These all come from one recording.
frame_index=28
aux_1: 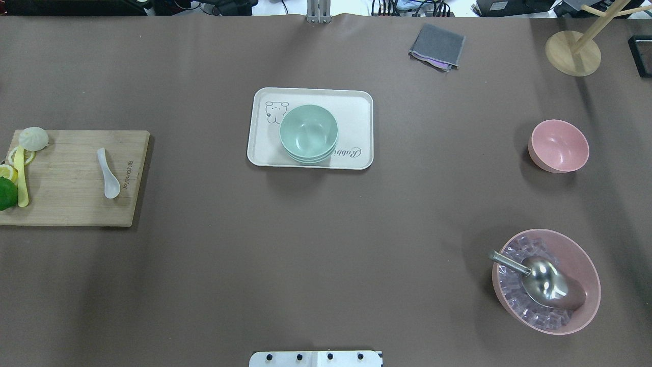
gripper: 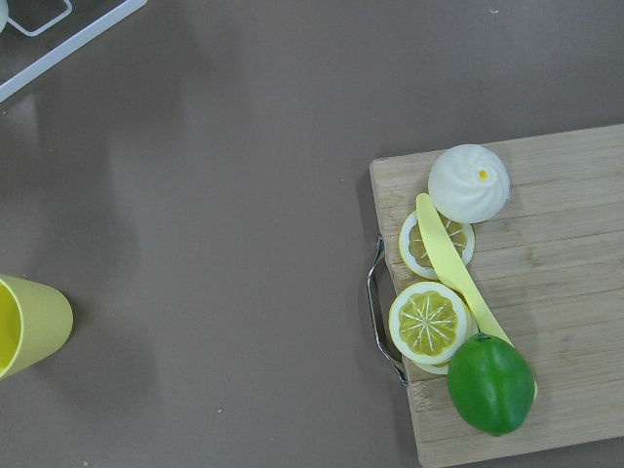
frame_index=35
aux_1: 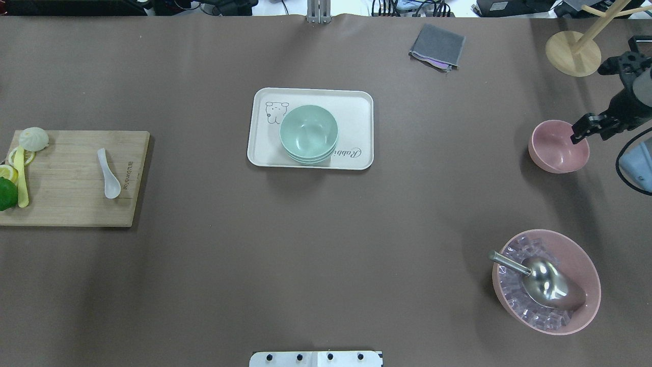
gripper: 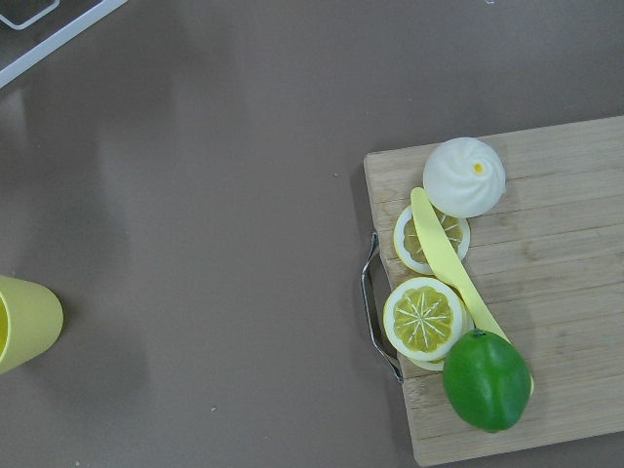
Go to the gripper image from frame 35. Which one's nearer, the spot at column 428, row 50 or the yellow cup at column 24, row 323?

The yellow cup at column 24, row 323.

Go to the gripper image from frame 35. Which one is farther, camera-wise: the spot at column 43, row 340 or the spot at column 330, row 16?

The spot at column 330, row 16.

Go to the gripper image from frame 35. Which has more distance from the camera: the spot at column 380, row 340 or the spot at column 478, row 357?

The spot at column 380, row 340.

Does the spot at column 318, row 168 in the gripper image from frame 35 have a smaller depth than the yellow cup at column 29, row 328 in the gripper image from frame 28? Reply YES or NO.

NO.

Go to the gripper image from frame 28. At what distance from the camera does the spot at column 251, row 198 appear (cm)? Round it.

37 cm.

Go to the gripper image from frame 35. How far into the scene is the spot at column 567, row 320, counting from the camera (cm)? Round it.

34 cm.

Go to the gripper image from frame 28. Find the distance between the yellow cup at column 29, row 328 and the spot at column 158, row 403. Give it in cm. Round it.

11 cm.

